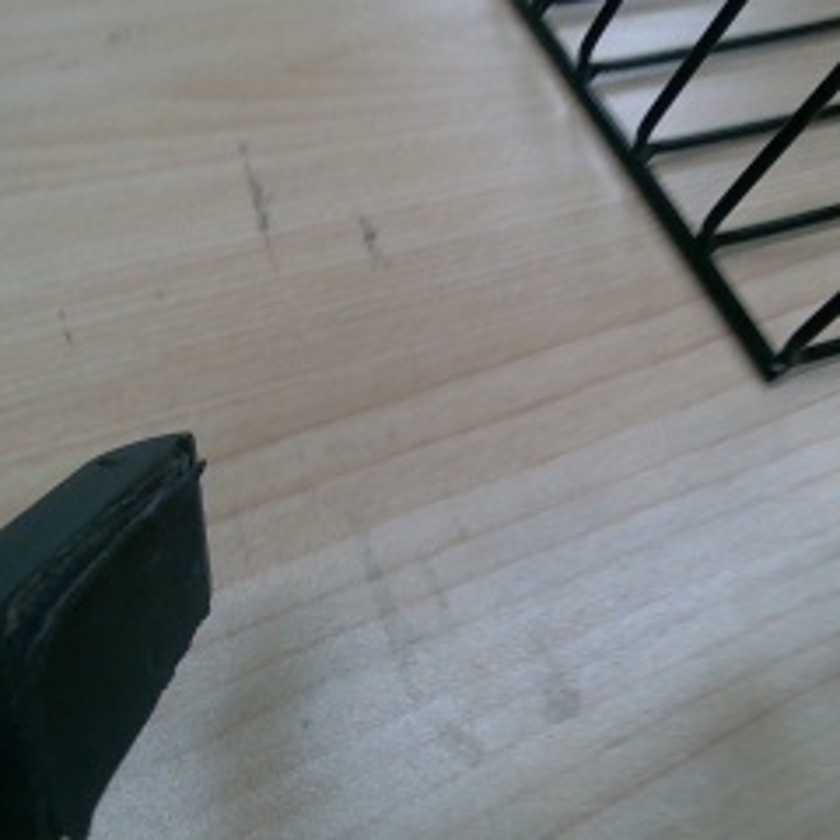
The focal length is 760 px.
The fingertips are 2.1 centimeters off the table.
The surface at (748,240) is 0.0 centimeters above the table.
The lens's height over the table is 12.2 centimeters.
